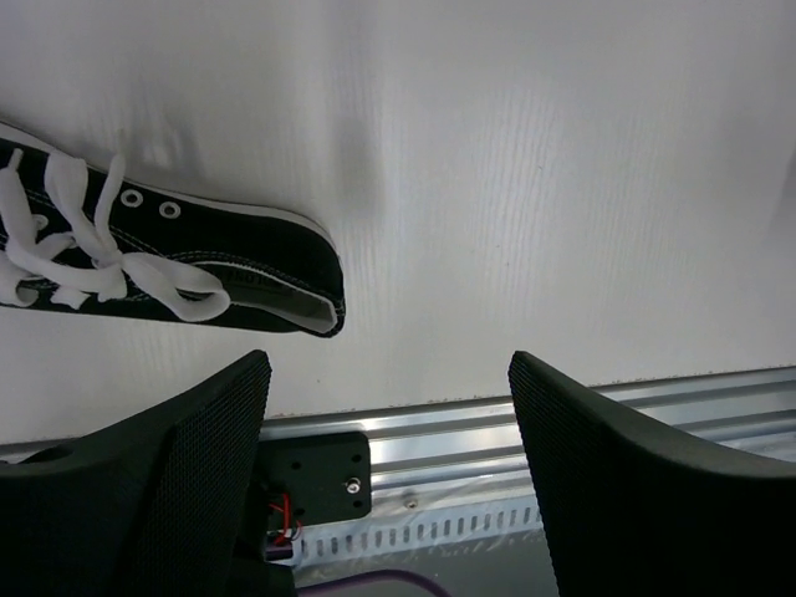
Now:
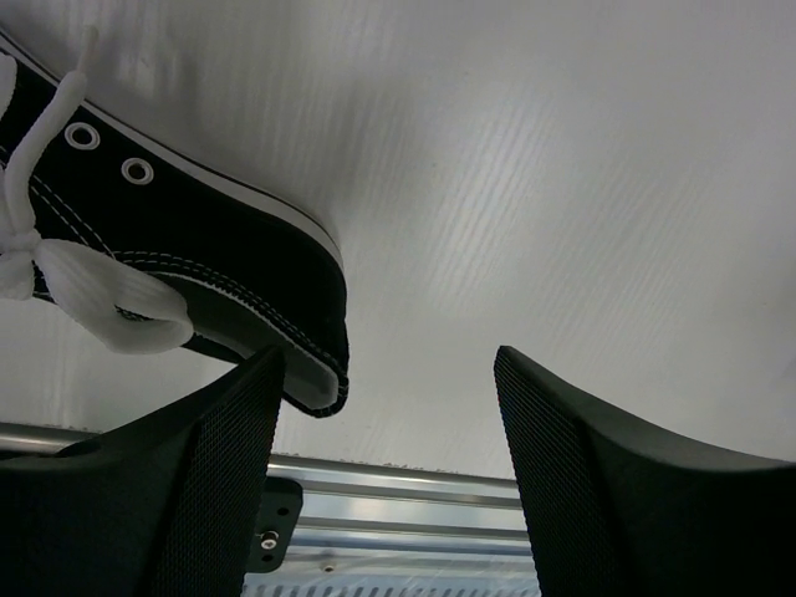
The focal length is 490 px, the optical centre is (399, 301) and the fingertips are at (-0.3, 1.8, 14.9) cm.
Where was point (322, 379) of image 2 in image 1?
[322, 308]
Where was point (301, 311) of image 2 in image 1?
[300, 269]
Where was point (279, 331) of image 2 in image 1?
[284, 283]
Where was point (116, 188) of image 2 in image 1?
[159, 221]
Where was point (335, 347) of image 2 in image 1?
[329, 287]
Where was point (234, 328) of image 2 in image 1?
[257, 291]
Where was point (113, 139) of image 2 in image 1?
[150, 195]
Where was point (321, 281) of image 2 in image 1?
[312, 249]
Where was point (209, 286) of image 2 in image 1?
[230, 264]
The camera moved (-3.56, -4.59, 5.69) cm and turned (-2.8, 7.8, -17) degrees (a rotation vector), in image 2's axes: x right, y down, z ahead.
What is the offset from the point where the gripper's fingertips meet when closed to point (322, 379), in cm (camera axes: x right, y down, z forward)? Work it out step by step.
Same point in image 1: (322, 308)
Lens distortion: small
Without the rotation = (322, 308) rotated by (2.8, -7.8, 17) degrees = (257, 251)
Shift in y = 251 − 379 = -128 px
Pixels from centre = 251 − 301 = -50 px
Depth = (focal length × move down − pixels from centre × move ahead) ÷ shift = (490 × (-4.59) − (-50) × 5.69) ÷ (-128) = (-2249.1 − (-284.5)) ÷ (-128) = -1964.6 ÷ (-128) = 15.3 cm
Right of the camera = (x − centre x) × depth ÷ focal length = (322 − 399) × 15.3 ÷ 490 = -2.4 cm
Down from the camera = (y − centre y) × depth ÷ focal length = (379 − 301) × 15.3 ÷ 490 = 2.4 cm
Offset = (right, down, depth) − fingertips = (-2.4, 2.4, 15.3) − (-0.3, 1.8, 14.9) = (-2.1, 0.6, 0.4) cm
If I closed now, would that point be between the fingertips? maybe
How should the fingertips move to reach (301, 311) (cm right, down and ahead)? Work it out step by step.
Same point in image 1: (300, 269)
Lens distortion: small
Without the rotation = (300, 269) rotated by (2.8, -7.8, 17) degrees = (246, 205)
Shift in y = 205 − 311 = -106 px
Pixels from centre = 205 − 301 = -96 px
Depth = (focal length × move down − pixels from centre × move ahead) ÷ shift = (490 × (-4.59) − (-96) × 5.69) ÷ (-106) = (-2249.1 − (-546.24)) ÷ (-106) = -1702.86 ÷ (-106) = 16.1 cm
Right of the camera = (x − centre x) × depth ÷ focal length = (301 − 399) × 16.1 ÷ 490 = -3.2 cm
Down from the camera = (y − centre y) × depth ÷ focal length = (311 − 301) × 16.1 ÷ 490 = 0.3 cm
Offset = (right, down, depth) − fingertips = (-3.2, 0.3, 16.1) − (-0.3, 1.8, 14.9) = (-2.9, -1.5, 1.2) cm
If I closed now, would that point be between the fingertips? no
